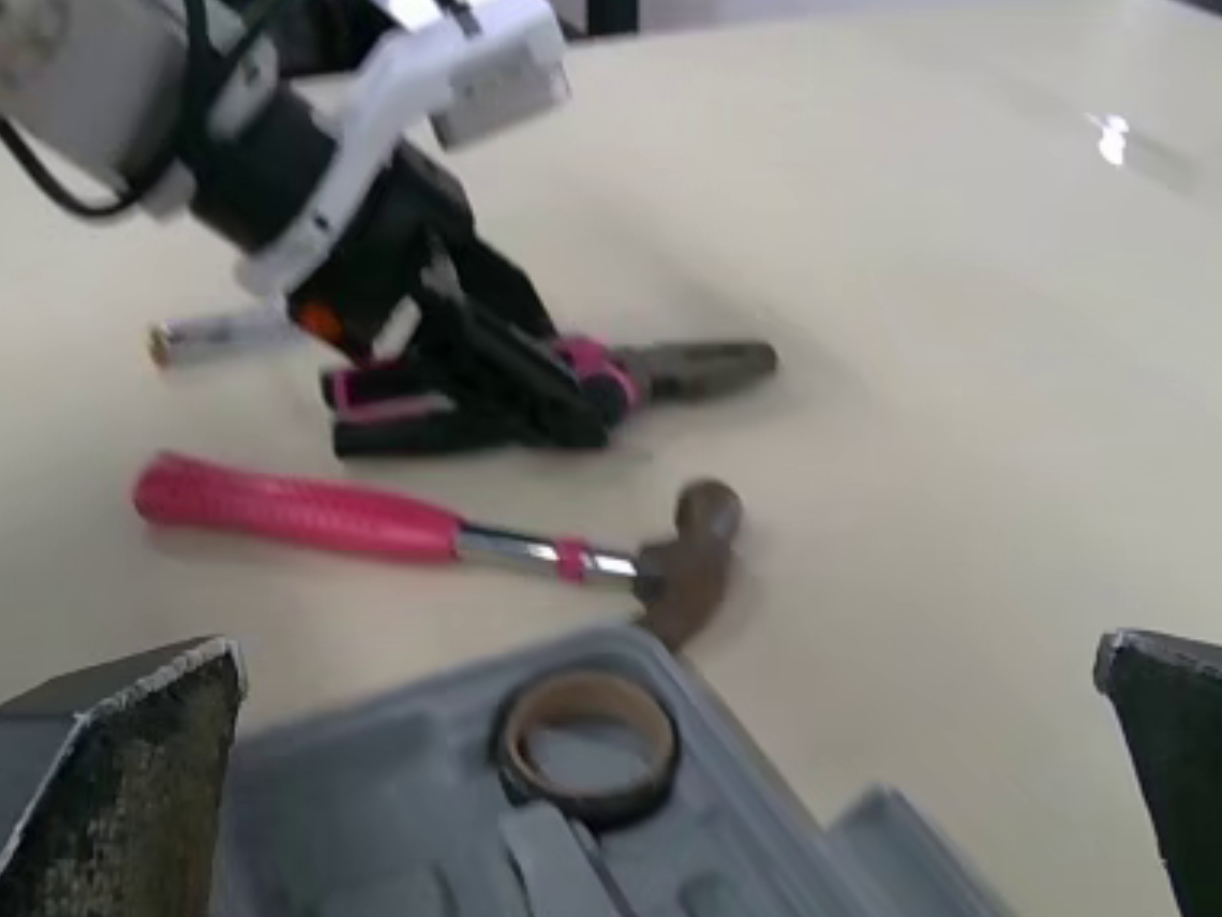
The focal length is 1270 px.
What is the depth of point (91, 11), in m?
0.312
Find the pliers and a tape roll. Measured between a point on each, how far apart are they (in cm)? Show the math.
Pliers: pixel (390, 410), depth ≈ 40.2 cm
Tape roll: pixel (574, 696), depth ≈ 30.6 cm
Difference across the image ≈ 10.1 cm
Depth difference = 40.2 − 30.6 = 9.6 cm
Total distance = √(difference across the image² + depth difference²) = √(10.1² + 9.6²) = 13.9 cm
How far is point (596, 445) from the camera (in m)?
0.406
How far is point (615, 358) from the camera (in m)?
0.424
